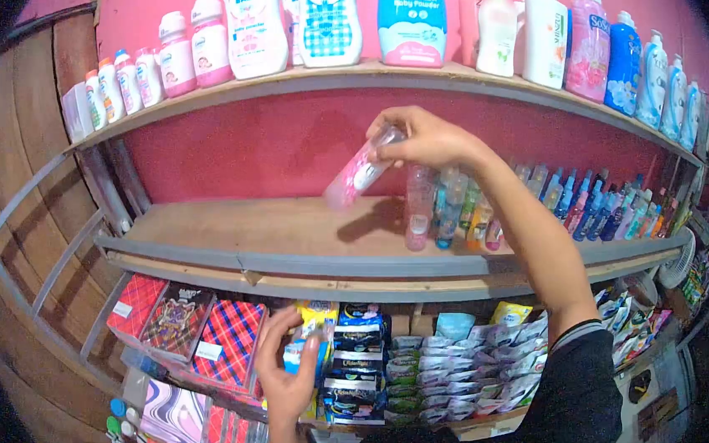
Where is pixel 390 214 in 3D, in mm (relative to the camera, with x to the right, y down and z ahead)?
(88, -18, 629)

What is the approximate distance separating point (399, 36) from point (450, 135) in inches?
5.85

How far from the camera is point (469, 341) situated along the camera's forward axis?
648 mm

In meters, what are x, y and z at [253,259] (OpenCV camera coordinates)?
(-0.196, 0.075, 0.470)

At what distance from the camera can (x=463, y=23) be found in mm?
297

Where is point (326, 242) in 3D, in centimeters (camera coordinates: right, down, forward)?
(-6.2, 4.6, 56.2)

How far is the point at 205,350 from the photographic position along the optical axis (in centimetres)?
54.5

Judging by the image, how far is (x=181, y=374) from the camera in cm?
55.1

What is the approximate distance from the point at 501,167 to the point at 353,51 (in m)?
0.243

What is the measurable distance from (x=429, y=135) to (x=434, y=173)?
260 millimetres

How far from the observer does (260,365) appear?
25.9 centimetres

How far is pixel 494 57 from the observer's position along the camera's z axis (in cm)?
26.1

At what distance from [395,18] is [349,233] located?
1.460 ft

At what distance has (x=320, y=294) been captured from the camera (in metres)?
0.477

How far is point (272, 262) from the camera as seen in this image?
46.5cm

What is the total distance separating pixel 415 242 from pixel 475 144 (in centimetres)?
28.5

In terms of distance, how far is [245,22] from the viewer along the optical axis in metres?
0.249

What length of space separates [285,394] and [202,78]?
47.1 cm
